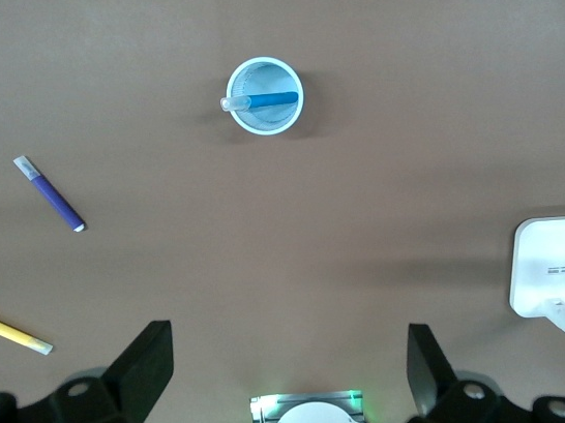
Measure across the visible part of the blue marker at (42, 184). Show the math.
Real size ≈ 13.5 cm
Edge pixels: (18, 157), (82, 229)
Size in pixels = √((82 - 18)² + (229 - 157)²) = 96 px
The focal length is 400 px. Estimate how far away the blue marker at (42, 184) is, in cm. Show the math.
Depth = focal length × real size / size in pixels = 400 × 13.5 / 96 = 56.2 cm
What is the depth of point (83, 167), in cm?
58.4
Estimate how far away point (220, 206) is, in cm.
60.6
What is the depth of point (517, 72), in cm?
56.5
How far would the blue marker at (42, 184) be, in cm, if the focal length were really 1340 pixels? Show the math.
Depth = focal length × real size / size in pixels = 1340 × 13.5 / 96 = 188.4 cm
